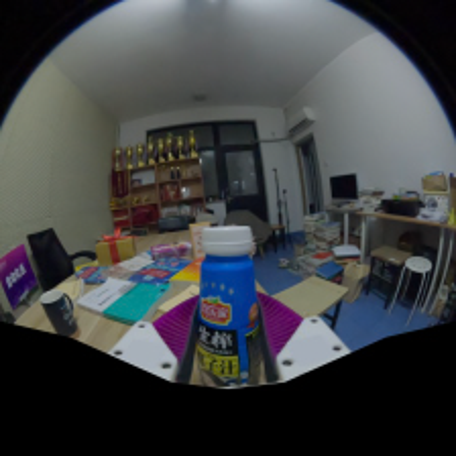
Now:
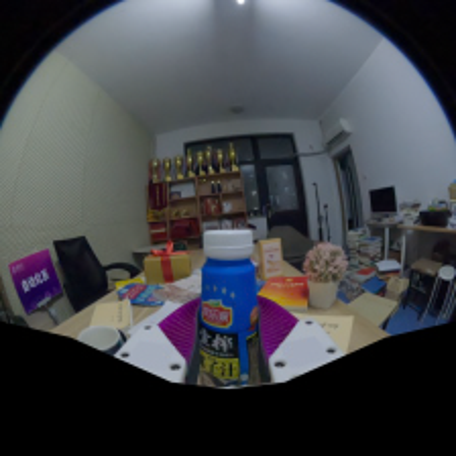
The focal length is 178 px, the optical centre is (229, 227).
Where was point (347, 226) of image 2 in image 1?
[308, 211]
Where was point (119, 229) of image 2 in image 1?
[83, 218]
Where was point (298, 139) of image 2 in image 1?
[259, 126]
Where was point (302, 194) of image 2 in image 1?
[261, 179]
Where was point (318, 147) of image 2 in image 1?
[280, 134]
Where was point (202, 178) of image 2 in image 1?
[162, 164]
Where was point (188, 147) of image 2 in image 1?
[150, 135]
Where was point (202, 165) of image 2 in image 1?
[162, 153]
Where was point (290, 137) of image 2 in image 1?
[251, 124]
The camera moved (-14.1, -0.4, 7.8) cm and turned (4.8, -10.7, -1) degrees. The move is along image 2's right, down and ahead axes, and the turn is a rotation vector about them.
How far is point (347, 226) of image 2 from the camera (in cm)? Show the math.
Match in image 1: (308, 211)
Lens distortion: too large to triangulate
Depth ~ 322.6 cm
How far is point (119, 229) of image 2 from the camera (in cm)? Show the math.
Match in image 1: (83, 218)
Lens distortion: too large to triangulate
Depth ~ 220.0 cm
